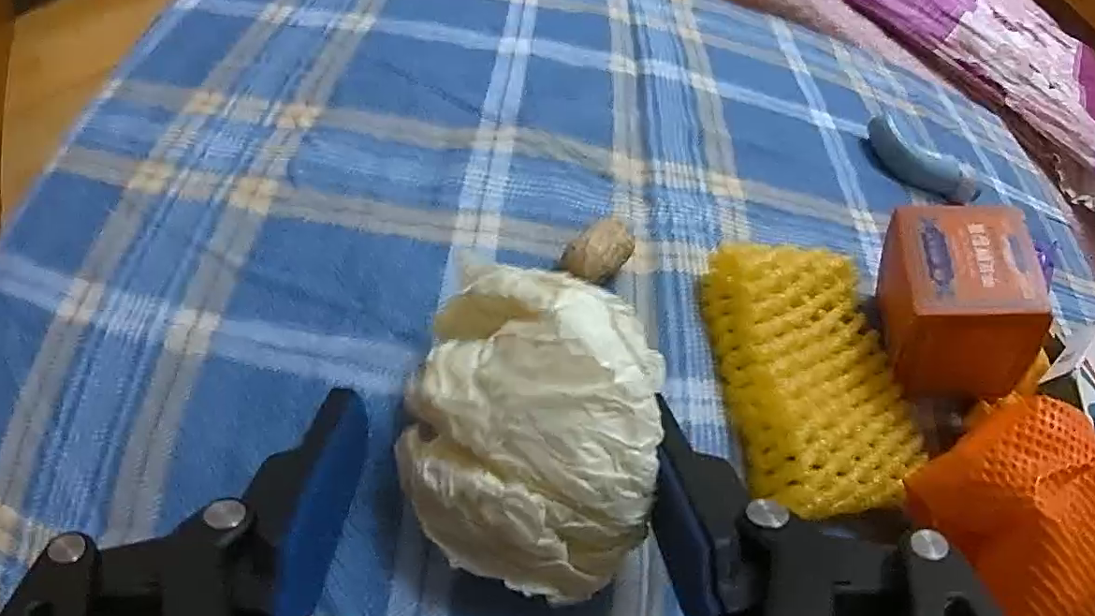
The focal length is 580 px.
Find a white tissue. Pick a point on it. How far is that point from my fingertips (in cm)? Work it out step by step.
Where the fingertips would meet: pixel (501, 404), depth ≈ 13.1 cm
White tissue: pixel (532, 465), depth ≈ 9.0 cm
Ahead = object depth − fingertip depth = 9.0 − 13.1 = -4.1 cm
Right of the fingertips ≈ 0.5 cm
Down from the fingertips ≈ 0.0 cm
Straight-line distance = √(ahead² + right² + down²) = √((-4.1)² + 0.5² + 0.0²) = 4.1 cm
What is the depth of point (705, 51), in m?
0.26
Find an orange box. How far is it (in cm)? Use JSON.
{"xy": [963, 297], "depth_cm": 11.8}
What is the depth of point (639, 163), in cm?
19.4
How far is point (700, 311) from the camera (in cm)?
15.7
